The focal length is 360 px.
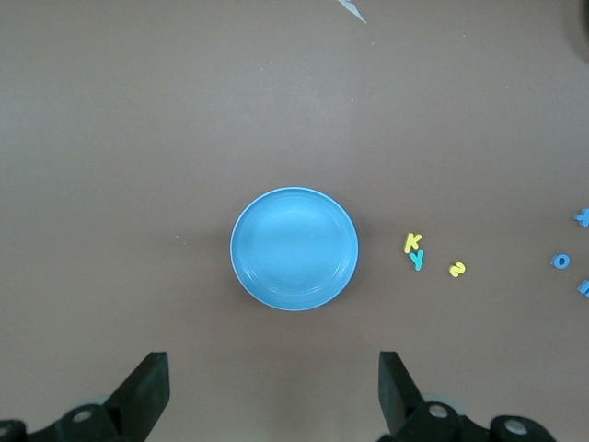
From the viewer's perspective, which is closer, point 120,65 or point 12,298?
point 120,65

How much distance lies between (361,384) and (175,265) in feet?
1.247

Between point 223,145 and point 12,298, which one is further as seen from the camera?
point 12,298

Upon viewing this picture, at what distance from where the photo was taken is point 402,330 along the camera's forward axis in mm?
606

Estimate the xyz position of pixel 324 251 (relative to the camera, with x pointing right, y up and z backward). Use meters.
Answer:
(0.043, -0.043, -0.574)

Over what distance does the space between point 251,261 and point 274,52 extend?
0.319m

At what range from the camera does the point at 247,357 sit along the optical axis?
0.614 meters

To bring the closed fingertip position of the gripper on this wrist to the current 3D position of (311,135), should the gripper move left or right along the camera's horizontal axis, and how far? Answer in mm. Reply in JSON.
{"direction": "right", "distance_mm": 32}

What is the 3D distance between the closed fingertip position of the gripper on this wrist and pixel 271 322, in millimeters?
451

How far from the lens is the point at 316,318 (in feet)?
1.971

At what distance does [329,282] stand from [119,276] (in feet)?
1.138

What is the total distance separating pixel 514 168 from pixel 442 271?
0.196m

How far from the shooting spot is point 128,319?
0.600 metres

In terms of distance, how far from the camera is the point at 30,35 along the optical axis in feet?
1.697

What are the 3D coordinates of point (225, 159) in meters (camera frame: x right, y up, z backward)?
(-0.110, 0.101, -0.552)

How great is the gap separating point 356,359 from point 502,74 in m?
0.510

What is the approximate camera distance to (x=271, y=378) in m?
0.621

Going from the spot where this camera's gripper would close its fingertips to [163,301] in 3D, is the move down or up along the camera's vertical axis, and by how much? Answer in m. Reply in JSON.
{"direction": "down", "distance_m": 0.066}

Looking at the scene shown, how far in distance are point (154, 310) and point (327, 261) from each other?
30.2cm

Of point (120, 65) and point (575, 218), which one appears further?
point (575, 218)

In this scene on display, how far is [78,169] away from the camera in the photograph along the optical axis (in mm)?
552

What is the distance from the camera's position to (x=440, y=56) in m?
0.525

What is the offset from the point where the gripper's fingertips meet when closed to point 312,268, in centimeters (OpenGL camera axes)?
(3.5, -0.8, -41.5)

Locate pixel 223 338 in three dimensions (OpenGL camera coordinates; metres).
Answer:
(-0.127, -0.193, -0.607)

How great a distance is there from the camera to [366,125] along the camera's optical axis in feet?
1.783
